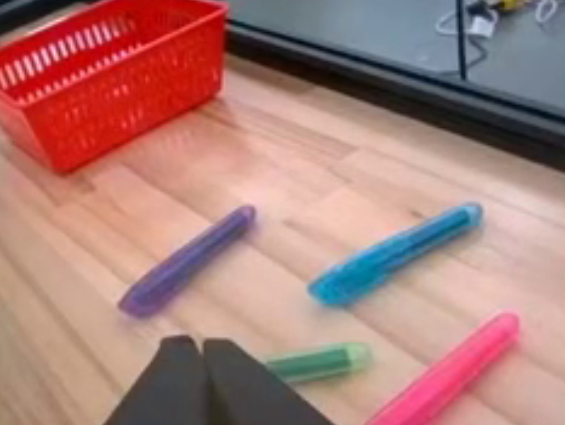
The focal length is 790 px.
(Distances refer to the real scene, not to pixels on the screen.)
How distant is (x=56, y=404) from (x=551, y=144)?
26.0 cm

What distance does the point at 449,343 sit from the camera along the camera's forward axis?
312mm

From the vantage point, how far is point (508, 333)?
0.304m

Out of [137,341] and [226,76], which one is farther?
[226,76]

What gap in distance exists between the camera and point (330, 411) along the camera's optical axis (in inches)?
11.38

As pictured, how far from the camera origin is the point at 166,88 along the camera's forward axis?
1.613 ft

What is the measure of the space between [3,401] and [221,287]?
0.109m

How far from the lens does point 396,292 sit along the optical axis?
33.9cm

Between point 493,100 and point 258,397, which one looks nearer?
point 258,397

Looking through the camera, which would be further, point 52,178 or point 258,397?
point 52,178

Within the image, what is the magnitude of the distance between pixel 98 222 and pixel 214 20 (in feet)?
0.508

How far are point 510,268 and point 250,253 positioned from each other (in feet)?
0.365

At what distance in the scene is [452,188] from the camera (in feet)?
1.304

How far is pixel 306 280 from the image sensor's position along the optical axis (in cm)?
35.4

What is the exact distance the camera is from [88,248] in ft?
1.306

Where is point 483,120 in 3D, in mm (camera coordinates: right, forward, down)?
(99, 428, -46)

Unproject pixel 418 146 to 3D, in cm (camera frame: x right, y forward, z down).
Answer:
(6.8, 43.4, -3.4)

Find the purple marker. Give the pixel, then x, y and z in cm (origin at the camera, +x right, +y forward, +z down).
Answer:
(187, 256), at (-4.6, 36.7, 2.1)
